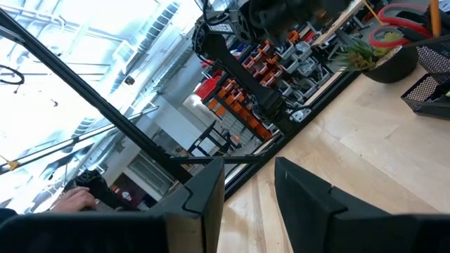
Q1. in the cam frame, jaws up or down toward the orange pencil located at (x=436, y=18)
A1. up

Q2. The red-handled scissors located at (x=408, y=27) — how much sideways and how much up or down to line up, in centimetres?
A2. right 25.8 and up 7.7

Q3. How far is the orange pencil located at (x=436, y=18) in front of your fingers, counting only the gripper's forward direction, in centimetres? Digits only.
A3. 23.5

Q4. What left-right shift would put the TCP in line with the orange pencil located at (x=436, y=18), in centimetres?
A4. right 26.9

